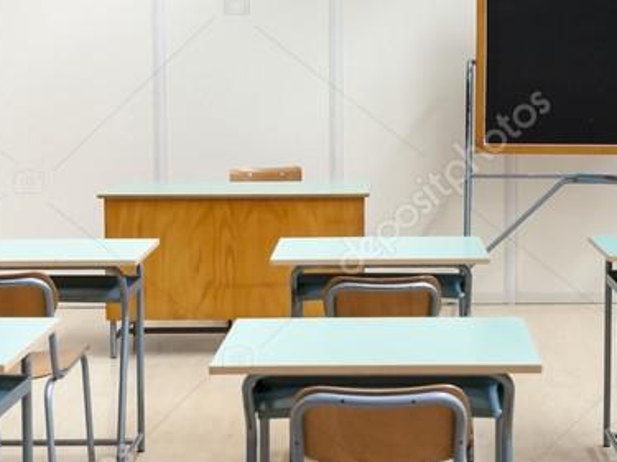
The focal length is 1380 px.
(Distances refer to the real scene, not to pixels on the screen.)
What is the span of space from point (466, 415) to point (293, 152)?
5.27 meters

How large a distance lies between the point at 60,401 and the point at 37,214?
2430 millimetres

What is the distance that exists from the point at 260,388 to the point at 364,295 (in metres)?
1.10

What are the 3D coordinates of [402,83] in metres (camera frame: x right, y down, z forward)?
(0.53, -0.84, 7.83)

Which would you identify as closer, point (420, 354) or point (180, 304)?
point (420, 354)

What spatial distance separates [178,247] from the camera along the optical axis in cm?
674

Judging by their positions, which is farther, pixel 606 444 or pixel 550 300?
pixel 550 300

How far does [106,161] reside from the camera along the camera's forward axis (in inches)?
312

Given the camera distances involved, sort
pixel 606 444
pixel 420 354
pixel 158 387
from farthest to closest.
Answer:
1. pixel 158 387
2. pixel 606 444
3. pixel 420 354

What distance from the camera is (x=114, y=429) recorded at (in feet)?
17.3

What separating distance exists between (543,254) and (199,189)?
223cm

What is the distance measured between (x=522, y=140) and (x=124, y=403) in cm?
318

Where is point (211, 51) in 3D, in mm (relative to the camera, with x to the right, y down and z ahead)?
(-546, -1012, 7865)

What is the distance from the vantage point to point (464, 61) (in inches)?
307

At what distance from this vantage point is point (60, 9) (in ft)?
25.8

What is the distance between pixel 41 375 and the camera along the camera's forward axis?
4148 millimetres

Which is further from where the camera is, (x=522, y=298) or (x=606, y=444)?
(x=522, y=298)

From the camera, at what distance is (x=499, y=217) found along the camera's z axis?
7.88 m

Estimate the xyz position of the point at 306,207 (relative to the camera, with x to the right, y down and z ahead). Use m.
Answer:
(-0.01, -0.11, 6.64)

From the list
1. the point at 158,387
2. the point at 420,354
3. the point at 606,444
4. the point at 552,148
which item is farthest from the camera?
the point at 552,148

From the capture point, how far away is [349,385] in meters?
3.24

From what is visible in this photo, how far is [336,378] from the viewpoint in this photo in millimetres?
3214

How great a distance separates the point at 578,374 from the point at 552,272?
6.16 feet
